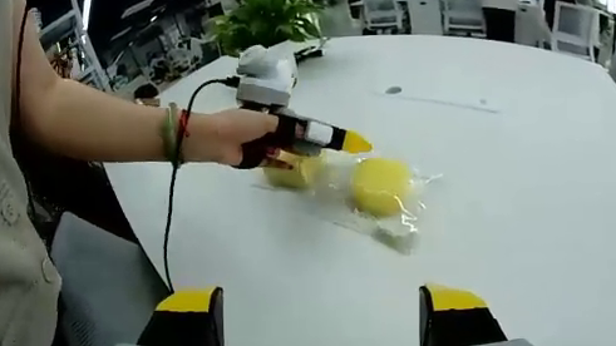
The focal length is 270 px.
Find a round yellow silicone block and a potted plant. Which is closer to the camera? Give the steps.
Round yellow silicone block: pixel (382, 181), depth ≈ 32.3 cm
Potted plant: pixel (266, 20), depth ≈ 71.8 cm
Depths: 32.3 < 71.8
Closer: round yellow silicone block
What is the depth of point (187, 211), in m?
0.446
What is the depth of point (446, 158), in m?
0.379
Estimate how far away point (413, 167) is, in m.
0.384
